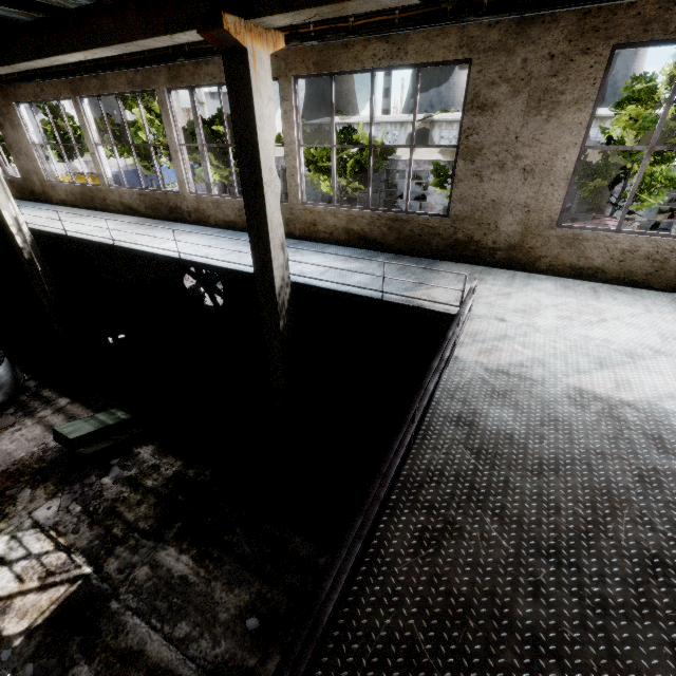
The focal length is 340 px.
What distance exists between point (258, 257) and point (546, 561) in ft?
18.4

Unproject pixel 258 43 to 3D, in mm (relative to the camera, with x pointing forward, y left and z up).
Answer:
(4594, 1084, 3998)

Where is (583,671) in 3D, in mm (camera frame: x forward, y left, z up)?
(1842, -1338, -1816)

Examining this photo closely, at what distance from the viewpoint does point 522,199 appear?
20.9 feet

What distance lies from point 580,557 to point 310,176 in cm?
2732

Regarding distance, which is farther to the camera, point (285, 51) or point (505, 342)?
point (285, 51)

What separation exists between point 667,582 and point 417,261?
250 inches

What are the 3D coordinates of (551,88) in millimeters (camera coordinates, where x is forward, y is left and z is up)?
(5480, -3468, 4050)

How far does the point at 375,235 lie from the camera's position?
8.09m

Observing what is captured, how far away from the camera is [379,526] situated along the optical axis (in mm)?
2527

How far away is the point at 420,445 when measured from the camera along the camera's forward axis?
3.18 m

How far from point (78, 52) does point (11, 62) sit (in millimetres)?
2347

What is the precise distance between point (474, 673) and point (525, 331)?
415 centimetres

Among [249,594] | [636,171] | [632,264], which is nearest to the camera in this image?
[249,594]

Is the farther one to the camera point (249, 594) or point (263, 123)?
point (249, 594)

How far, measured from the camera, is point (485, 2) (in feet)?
17.4

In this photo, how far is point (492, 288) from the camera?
6.25 metres

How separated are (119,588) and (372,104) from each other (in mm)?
10105

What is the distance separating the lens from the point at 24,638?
5.19 m

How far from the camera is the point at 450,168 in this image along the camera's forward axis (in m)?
25.6

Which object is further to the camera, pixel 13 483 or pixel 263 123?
pixel 13 483

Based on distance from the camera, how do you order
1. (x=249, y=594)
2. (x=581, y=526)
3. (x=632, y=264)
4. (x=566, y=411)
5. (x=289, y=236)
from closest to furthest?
(x=581, y=526)
(x=566, y=411)
(x=249, y=594)
(x=632, y=264)
(x=289, y=236)

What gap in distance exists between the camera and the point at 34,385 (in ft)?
34.3
